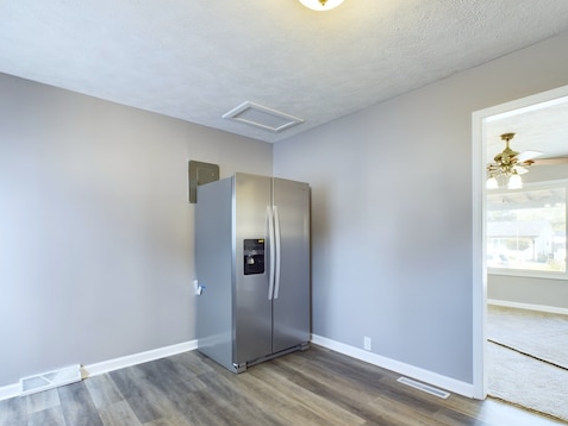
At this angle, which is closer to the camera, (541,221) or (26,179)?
(26,179)

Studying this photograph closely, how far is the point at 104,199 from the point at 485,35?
342cm

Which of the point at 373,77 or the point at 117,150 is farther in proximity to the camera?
the point at 117,150

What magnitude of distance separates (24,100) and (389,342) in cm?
392

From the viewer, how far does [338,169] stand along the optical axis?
3399 mm

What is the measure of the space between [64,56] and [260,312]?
104 inches

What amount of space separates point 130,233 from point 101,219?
11.3 inches

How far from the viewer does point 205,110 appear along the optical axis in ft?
10.6

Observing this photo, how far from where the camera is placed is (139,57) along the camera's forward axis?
7.62ft

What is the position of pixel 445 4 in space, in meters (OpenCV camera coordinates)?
(0.95, -1.20, 1.75)

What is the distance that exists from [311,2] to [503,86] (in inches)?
64.9

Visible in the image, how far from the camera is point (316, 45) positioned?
216cm

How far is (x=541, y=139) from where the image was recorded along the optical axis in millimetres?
3956

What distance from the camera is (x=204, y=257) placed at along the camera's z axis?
3274mm

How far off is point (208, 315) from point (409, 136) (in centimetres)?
273

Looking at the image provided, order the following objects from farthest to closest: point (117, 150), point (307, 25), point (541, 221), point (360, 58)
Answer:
point (541, 221) > point (117, 150) > point (360, 58) > point (307, 25)

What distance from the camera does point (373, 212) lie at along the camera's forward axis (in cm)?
301

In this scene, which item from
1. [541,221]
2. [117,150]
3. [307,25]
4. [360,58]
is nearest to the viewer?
[307,25]

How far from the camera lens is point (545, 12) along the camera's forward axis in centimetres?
180

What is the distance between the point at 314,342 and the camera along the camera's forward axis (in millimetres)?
3477

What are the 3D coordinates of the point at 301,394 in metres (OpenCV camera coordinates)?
(0.15, 1.50, 2.33)

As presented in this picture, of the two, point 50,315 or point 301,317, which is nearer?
point 50,315

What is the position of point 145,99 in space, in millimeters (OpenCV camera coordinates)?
(-1348, -1103, 3008)
